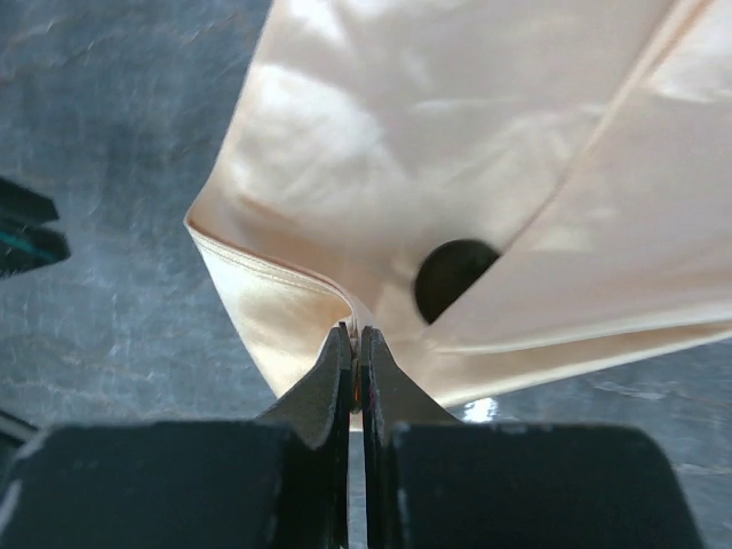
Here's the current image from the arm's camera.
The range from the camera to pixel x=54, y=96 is 29 centimeters.
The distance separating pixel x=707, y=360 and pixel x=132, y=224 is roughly 34 centimeters.
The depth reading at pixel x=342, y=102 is 24 centimeters.
